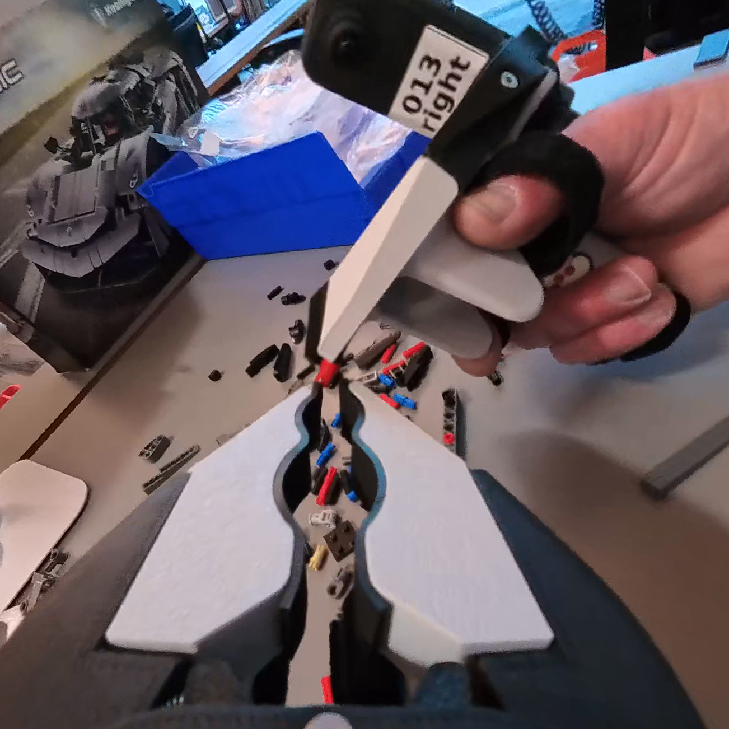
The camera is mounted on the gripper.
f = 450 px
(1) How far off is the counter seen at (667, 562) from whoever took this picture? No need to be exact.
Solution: around 17 centimetres
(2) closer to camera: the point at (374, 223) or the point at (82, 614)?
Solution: the point at (82, 614)
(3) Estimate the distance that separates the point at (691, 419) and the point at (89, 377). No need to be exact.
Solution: around 53 centimetres
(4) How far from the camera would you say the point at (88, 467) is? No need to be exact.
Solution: around 36 centimetres
